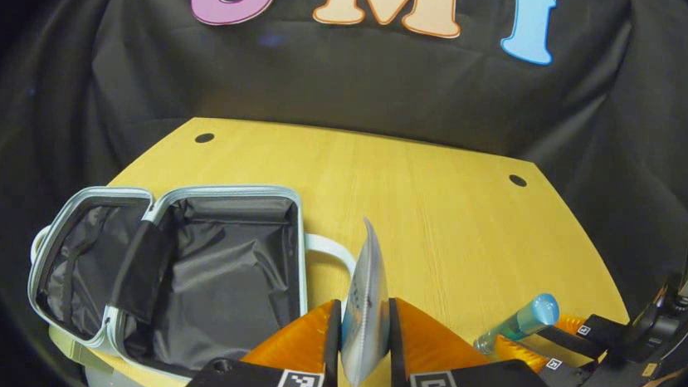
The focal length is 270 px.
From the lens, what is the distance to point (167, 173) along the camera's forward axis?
1.672ft

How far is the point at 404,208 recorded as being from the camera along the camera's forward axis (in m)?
0.48

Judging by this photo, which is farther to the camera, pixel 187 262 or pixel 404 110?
pixel 404 110

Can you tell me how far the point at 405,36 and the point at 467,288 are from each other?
0.60 m

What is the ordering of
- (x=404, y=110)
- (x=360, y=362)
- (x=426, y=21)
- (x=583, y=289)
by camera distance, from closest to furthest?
(x=360, y=362)
(x=583, y=289)
(x=426, y=21)
(x=404, y=110)

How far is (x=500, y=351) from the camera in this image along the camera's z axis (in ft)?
0.62

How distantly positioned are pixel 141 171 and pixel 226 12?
0.48 metres

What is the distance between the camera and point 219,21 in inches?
18.93

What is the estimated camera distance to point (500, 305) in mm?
310

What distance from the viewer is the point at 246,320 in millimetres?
279

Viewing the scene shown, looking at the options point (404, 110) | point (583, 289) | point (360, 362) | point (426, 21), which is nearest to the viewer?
point (360, 362)

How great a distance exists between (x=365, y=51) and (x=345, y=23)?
0.09m

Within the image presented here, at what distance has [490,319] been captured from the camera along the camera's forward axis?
0.29 metres

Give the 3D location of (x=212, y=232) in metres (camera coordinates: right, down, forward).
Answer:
(-0.207, 0.069, 0.377)

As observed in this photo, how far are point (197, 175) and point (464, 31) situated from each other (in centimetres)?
71.4

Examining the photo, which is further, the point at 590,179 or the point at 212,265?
the point at 590,179

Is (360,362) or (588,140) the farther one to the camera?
(588,140)

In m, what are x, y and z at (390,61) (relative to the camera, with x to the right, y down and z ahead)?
(0.105, -0.363, 0.560)

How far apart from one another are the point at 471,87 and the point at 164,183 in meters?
0.77

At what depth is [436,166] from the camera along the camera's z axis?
24.22 inches

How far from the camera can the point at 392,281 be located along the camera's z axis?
1.122 ft

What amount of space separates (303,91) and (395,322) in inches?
25.87

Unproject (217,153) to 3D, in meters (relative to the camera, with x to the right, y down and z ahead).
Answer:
(-0.310, -0.110, 0.589)
